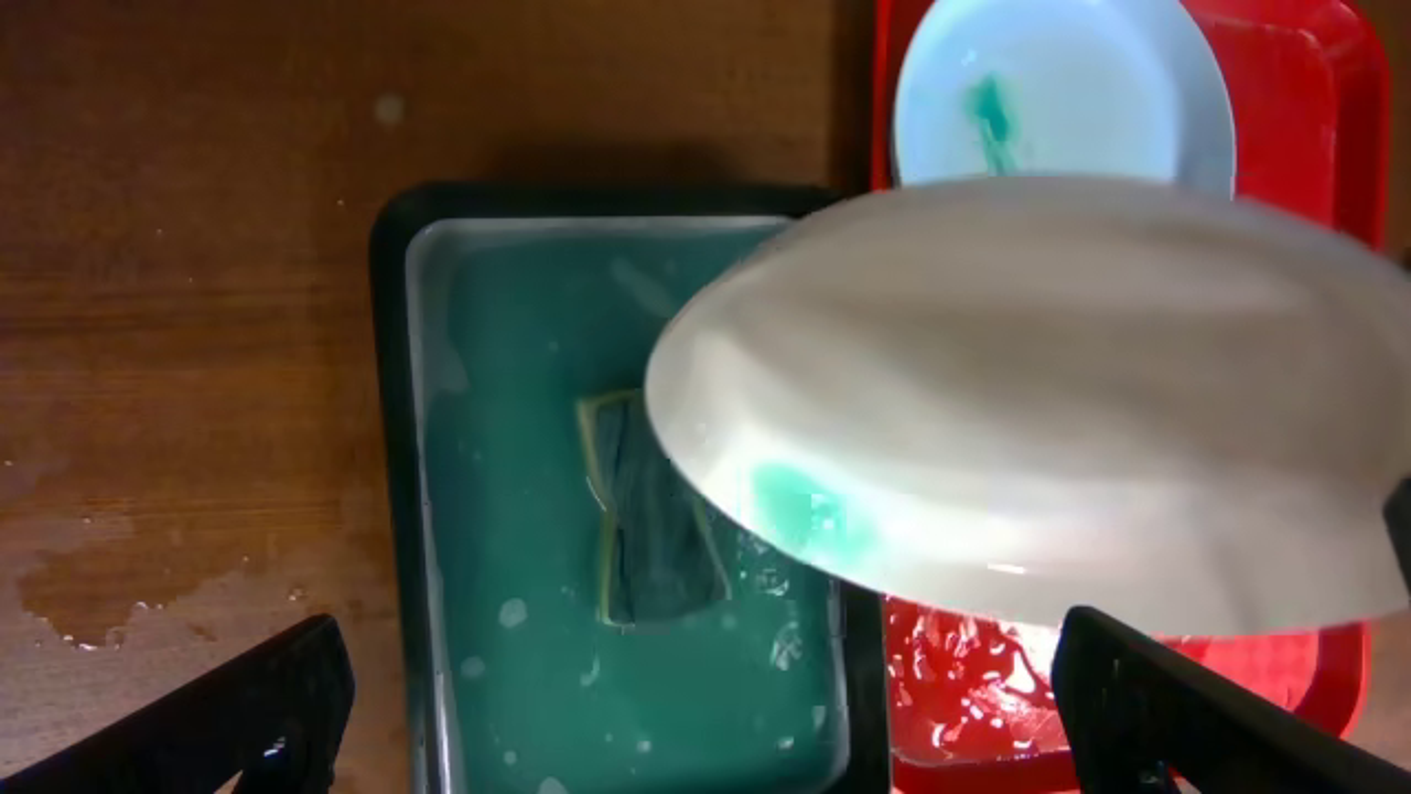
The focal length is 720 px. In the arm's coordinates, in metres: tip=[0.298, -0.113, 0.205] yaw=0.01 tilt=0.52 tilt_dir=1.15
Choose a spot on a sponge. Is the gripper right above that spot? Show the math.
Sponge: pixel (651, 519)
Going straight down, the gripper lands at: (588, 485)
Offset right in the image: about 0.025 m
Offset up in the image: about -0.013 m
Image right, in the arm's axes = (cos(yaw), sin(yaw)) = (cos(0.01), sin(0.01)) = (1.000, 0.010)
Image up, in the arm's axes = (-sin(yaw), cos(yaw)) = (-0.010, 1.000)
Move = offset right * image right + offset up * image up = 0.025 * (1.000, 0.010) + (-0.013) * (-0.010, 1.000) = (0.025, -0.013) m
New position = tip + move = (0.298, -0.113) + (0.025, -0.013) = (0.323, -0.126) m
Distance to move = sqrt(0.025^2 + (-0.013)^2) = 0.028 m
Lined up (within 0.02 m)? 0.028 >= 0.02, so no
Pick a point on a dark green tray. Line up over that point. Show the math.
Dark green tray: pixel (408, 444)
Going straight down, the gripper lands at: (588, 485)
Offset right in the image: about -0.070 m
Offset up in the image: about 0.018 m
Image right, in the arm's axes = (cos(yaw), sin(yaw)) = (cos(0.01), sin(0.01)) = (1.000, 0.010)
Image up, in the arm's axes = (-sin(yaw), cos(yaw)) = (-0.010, 1.000)
Move = offset right * image right + offset up * image up = -0.070 * (1.000, 0.010) + 0.018 * (-0.010, 1.000) = (-0.070, 0.017) m
New position = tip + move = (0.298, -0.113) + (-0.070, 0.017) = (0.228, -0.096) m
Distance to move = sqrt((-0.070)^2 + 0.017^2) = 0.072 m
Lined up before moving (within 0.02 m)? 0.072 >= 0.02, so no
